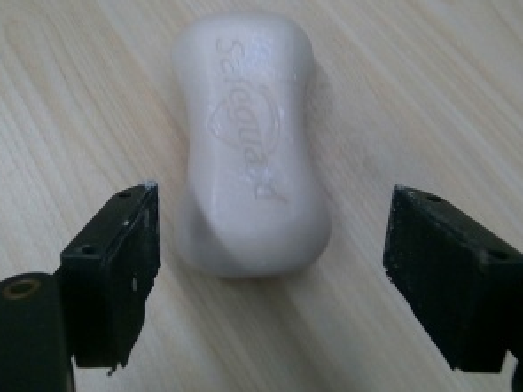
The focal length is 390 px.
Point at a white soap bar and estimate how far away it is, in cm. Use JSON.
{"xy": [252, 220], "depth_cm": 11.5}
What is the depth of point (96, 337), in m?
0.068
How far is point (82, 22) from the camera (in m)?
0.161
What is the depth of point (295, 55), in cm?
12.9
